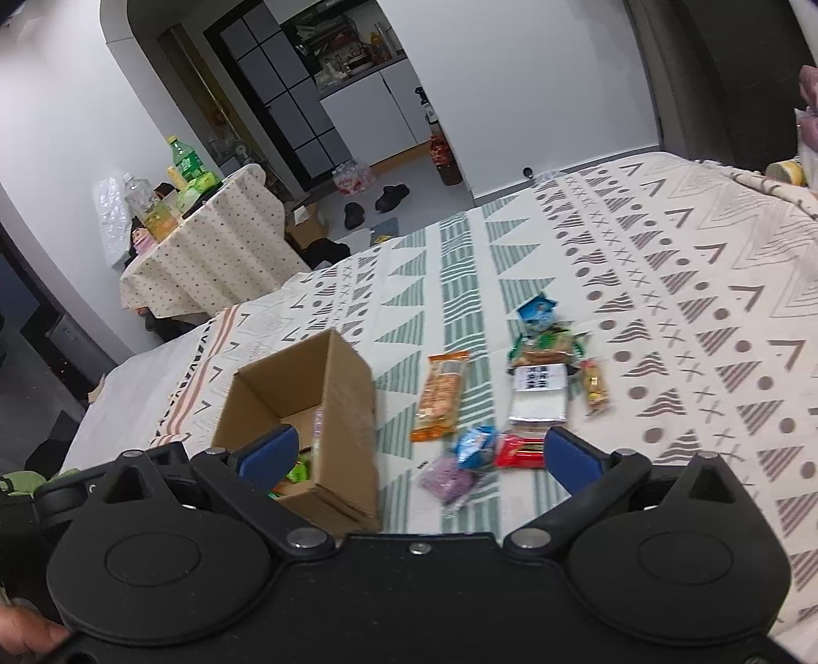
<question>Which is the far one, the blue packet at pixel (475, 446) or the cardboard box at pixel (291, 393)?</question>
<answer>cardboard box</answer>
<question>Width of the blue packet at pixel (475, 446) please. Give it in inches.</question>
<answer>1.3</answer>
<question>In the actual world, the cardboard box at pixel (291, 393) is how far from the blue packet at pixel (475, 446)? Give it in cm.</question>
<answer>25.9</answer>
